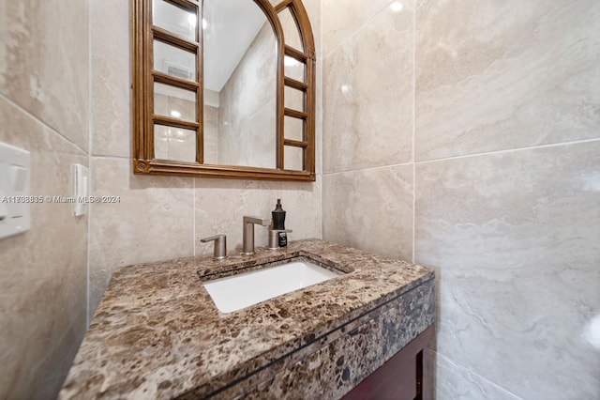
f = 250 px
longer object the soap dispenser vs the light switch at (18, 189)	soap dispenser
the dark soap bottle overall length (millimetres)	159
farthest of the rectangular undermount sink and the soap dispenser	soap dispenser
distant one of the dark soap bottle, the light switch at (18, 189)	dark soap bottle
